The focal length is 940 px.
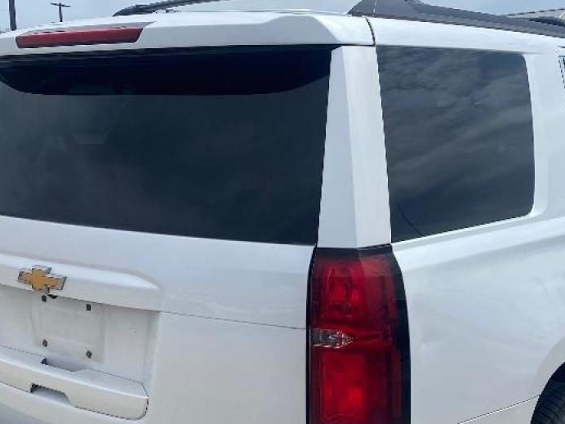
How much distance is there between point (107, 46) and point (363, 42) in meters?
0.72

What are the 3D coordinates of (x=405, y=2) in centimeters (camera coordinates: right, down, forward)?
(35, -59, 269)

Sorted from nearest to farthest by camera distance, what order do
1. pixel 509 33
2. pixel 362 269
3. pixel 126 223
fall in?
pixel 362 269 → pixel 126 223 → pixel 509 33

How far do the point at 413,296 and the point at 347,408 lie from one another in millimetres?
297

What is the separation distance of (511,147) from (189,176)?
96 cm

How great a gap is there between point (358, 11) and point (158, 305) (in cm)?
89

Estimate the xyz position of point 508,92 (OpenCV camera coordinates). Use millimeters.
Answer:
(668, -352, 2781)

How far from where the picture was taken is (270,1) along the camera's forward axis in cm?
293

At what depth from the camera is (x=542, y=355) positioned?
2484 mm

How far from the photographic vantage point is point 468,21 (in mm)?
2784

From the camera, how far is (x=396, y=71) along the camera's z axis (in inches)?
92.5

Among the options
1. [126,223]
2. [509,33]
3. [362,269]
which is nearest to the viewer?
[362,269]

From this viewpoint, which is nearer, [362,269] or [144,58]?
[362,269]

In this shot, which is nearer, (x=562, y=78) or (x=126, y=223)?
(x=126, y=223)

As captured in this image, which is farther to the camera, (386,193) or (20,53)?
(20,53)

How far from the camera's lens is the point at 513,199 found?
263 centimetres

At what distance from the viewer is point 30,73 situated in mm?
2902

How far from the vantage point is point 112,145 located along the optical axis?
8.44 feet

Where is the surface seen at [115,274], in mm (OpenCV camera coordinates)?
(-423, 159, 2405)

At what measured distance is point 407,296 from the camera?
212 cm

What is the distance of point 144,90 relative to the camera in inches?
99.9

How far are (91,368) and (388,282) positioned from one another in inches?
35.1

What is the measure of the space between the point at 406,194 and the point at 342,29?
0.41 metres
